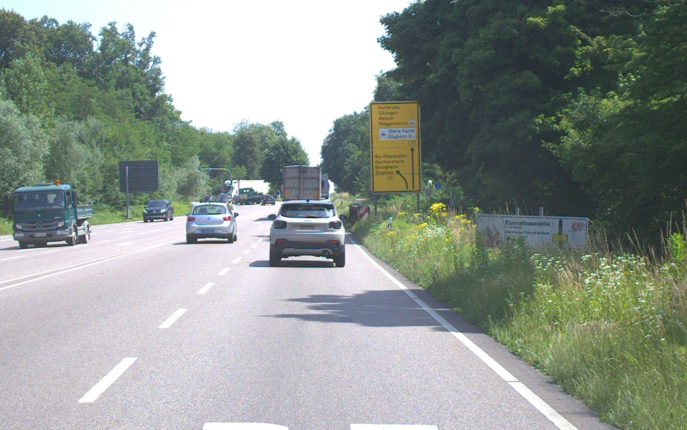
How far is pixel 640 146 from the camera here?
117ft

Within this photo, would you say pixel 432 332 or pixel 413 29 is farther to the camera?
pixel 413 29

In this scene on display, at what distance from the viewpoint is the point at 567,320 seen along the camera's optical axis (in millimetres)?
14628

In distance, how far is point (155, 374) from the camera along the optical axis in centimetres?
1207

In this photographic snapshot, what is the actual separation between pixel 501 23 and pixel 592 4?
12.0 ft

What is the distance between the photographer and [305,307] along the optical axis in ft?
64.3

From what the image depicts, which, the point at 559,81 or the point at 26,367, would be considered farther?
the point at 559,81

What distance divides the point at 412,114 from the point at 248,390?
1883 inches

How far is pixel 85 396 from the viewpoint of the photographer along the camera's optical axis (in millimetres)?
10806

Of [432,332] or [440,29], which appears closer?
[432,332]

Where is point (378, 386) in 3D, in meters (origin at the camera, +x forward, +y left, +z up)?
(11.53, -0.29, -1.39)

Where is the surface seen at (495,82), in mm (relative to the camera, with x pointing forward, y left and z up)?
(51239, -5547, 4784)

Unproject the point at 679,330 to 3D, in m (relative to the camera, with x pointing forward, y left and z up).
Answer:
(11.48, -2.74, -0.93)

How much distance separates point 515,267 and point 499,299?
195cm

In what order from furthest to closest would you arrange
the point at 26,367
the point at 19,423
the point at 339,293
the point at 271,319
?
the point at 339,293
the point at 271,319
the point at 26,367
the point at 19,423

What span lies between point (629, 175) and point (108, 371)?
32948 mm

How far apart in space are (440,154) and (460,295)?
37.4m

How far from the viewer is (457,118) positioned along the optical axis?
184 feet

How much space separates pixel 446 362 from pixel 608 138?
28293 mm

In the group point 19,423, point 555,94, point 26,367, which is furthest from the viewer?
point 555,94

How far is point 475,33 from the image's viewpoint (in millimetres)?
55578

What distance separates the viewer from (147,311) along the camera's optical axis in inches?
722

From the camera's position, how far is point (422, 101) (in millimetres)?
58591
